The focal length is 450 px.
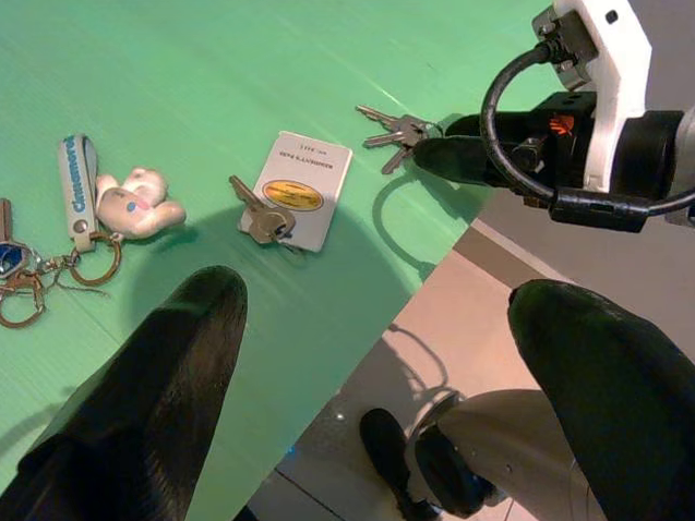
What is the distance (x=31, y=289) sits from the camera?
0.214 m

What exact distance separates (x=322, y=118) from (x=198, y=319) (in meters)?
0.247

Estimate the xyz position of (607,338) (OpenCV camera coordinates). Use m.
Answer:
(0.043, 0.013, 0.072)

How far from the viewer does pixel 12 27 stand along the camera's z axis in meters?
0.281

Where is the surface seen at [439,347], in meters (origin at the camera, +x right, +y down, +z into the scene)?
(0.173, 0.165, 0.831)

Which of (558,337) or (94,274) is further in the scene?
(94,274)

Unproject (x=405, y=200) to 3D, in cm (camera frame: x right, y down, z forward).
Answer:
(3.7, -3.9, 28.3)

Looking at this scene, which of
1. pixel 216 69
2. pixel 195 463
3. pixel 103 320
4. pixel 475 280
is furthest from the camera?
pixel 475 280

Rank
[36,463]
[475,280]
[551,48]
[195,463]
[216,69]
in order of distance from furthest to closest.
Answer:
[475,280]
[216,69]
[551,48]
[195,463]
[36,463]

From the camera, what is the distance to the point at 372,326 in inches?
9.69

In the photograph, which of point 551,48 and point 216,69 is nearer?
point 551,48

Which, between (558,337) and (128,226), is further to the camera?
(128,226)

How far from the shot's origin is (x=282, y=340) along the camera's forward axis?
0.760 ft

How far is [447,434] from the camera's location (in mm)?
403

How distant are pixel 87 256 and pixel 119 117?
3.75 inches

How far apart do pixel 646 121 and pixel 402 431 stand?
679 mm

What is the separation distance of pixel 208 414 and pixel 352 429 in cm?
74.6

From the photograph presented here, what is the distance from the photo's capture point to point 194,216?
9.79 inches

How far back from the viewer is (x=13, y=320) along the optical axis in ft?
0.682

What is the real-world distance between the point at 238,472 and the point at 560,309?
174mm

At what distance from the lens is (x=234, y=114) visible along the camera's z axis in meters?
0.284

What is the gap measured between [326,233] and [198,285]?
0.177m

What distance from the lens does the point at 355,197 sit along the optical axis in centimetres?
27.6
